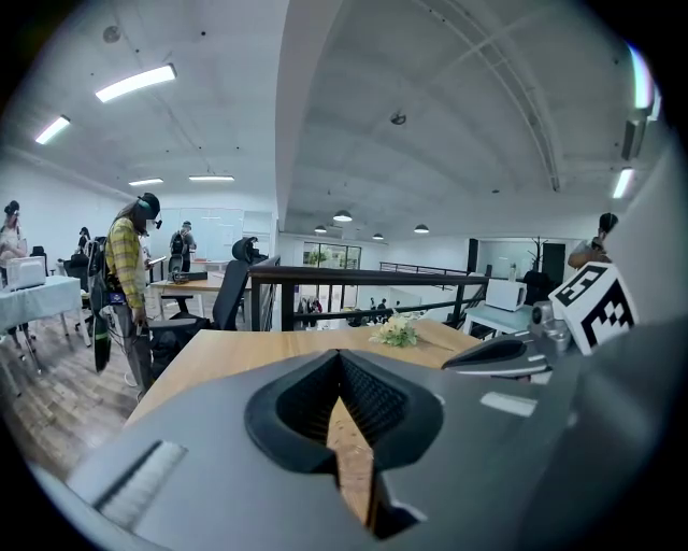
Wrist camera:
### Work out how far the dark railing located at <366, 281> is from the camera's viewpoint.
0.89 m

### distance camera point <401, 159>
3.44 m

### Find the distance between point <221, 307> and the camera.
0.95 m

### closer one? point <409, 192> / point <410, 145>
point <410, 145>

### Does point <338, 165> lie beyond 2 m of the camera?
yes

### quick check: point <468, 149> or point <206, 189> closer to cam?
point <468, 149>

